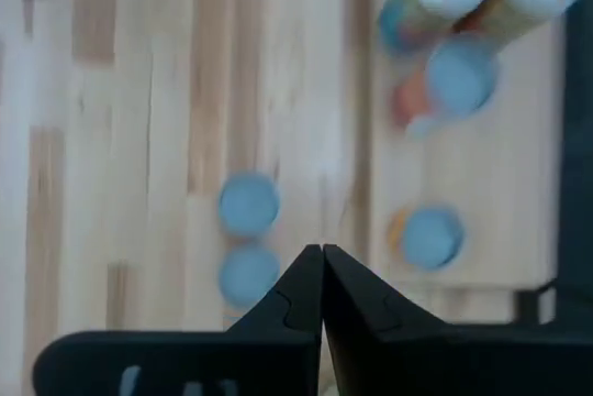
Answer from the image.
In the hand cam, gripper up or down to aim squarely at the can @ x=446, y=89?
(A) up
(B) down
A
Does the can @ x=446, y=89 lie on the left-hand or right-hand side of the gripper?
(A) left
(B) right
B
how far is the hand from the blue lid @ x=248, y=202 at the finger tips
(A) 25.4cm
(B) 45.7cm
(C) 14.1cm
(D) 7.9cm
A
Distance the end effector must still advance to draw even with the can @ x=446, y=89?
(A) 4.1cm
(B) 7.2cm
(C) 12.7cm
(D) 22.3cm
D
